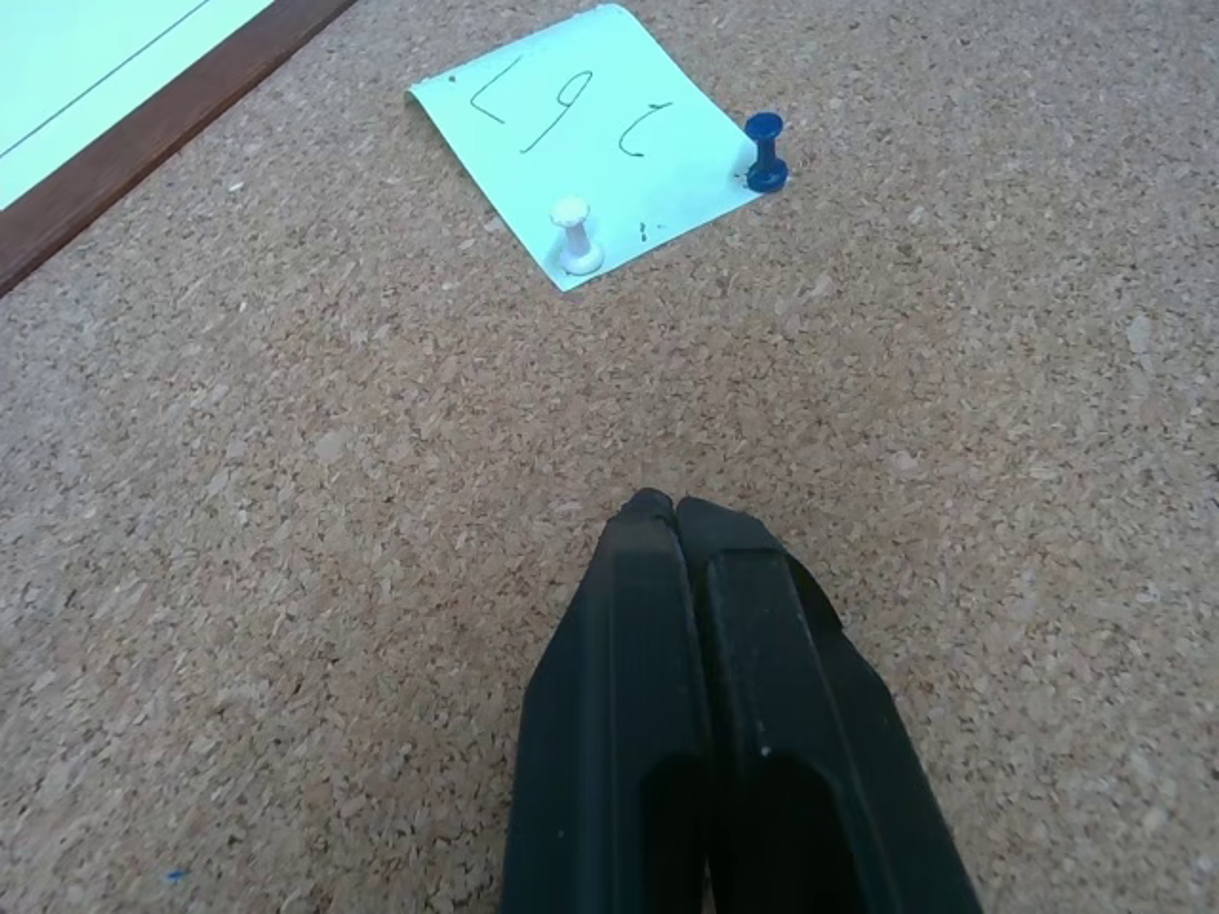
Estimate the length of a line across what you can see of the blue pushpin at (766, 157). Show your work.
Real size ≈ 1.4 cm
Edge pixels: (764, 112), (769, 192)
Size in pixels = √((769 − 764)² + (192 − 112)²) = 80 px
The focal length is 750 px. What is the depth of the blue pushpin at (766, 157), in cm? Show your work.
Depth = focal length × real size ÷ size in pixels = 750 × 1.4 ÷ 80 = 13.1 cm
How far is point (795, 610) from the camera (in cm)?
6.9
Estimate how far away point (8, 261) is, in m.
0.144
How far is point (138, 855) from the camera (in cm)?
8.9
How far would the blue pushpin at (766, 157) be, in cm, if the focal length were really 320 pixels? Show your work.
Depth = focal length × real size ÷ size in pixels = 320 × 1.4 ÷ 80 = 5.6 cm
